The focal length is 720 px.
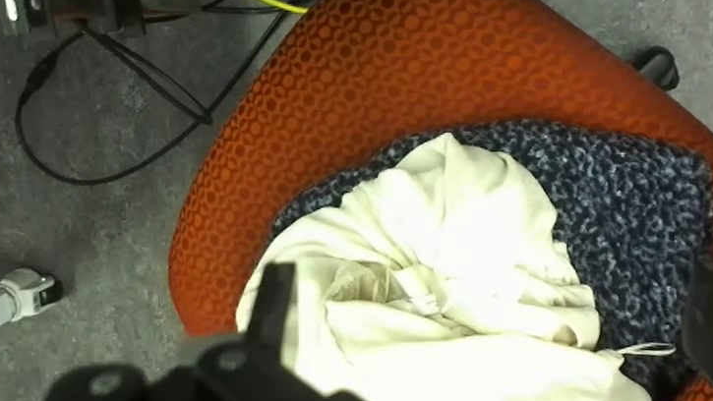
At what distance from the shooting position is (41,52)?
127.0 centimetres

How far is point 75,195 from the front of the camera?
4.365 feet

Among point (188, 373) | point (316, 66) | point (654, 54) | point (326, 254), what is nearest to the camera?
point (188, 373)

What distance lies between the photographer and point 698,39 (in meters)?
1.045

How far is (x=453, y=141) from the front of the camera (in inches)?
22.52

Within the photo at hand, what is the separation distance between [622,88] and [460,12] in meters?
0.151

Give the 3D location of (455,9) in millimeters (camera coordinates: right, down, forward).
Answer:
(87, -168, 631)

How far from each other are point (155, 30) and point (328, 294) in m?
0.820

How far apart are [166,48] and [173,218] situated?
301mm

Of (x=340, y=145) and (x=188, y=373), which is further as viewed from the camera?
(x=340, y=145)

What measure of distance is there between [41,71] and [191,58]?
0.286 metres

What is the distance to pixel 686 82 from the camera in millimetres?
1063

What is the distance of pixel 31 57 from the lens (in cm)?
127.8

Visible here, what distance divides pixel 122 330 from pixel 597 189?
41.98 inches

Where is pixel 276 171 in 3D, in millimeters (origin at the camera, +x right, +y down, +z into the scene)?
(-79, -29, 709)

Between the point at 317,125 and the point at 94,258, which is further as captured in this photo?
the point at 94,258

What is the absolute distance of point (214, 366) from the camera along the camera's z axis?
0.113 m

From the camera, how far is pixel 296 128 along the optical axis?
69.7 cm

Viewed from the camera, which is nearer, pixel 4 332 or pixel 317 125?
pixel 317 125

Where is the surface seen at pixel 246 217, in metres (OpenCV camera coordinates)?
(-0.111, 0.017, 0.725)

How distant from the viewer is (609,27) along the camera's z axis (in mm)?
1069

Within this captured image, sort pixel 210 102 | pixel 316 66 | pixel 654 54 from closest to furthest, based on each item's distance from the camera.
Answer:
pixel 316 66, pixel 654 54, pixel 210 102

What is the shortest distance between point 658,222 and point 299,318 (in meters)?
0.292
